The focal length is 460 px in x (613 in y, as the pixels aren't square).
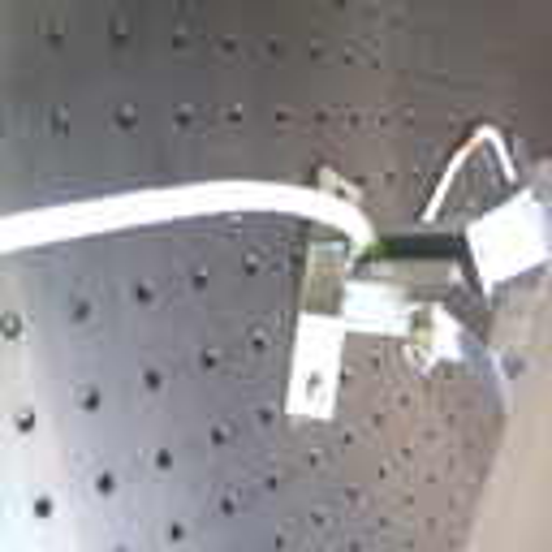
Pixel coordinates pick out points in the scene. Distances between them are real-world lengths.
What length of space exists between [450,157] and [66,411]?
25.8 centimetres

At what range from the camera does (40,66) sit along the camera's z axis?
14.0 cm

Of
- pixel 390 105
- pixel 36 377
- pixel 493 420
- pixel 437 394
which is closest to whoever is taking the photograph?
pixel 36 377

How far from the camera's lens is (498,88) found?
34.0 centimetres

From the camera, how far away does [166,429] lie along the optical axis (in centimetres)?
17.0

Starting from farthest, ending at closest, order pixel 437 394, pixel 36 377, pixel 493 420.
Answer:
pixel 493 420 → pixel 437 394 → pixel 36 377

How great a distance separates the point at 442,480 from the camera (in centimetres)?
28.4

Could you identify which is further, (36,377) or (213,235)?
(213,235)

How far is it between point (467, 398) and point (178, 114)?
0.246 m

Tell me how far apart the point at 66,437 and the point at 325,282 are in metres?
0.124

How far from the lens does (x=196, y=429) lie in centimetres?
17.7

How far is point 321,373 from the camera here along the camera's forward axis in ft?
0.702

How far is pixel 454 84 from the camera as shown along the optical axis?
11.68 inches

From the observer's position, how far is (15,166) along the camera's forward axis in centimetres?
13.6

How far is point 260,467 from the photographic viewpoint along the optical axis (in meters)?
0.196

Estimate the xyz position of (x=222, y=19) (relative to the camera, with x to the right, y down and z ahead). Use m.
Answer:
(-0.022, -0.084, 0.185)

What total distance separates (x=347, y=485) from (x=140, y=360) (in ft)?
0.406

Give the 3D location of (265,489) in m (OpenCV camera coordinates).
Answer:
(-0.004, 0.070, 0.197)

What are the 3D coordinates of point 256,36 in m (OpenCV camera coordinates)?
(-0.008, -0.082, 0.196)

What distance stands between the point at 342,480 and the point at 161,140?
0.153m

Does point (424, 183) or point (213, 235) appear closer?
point (213, 235)

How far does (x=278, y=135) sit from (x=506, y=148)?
243mm
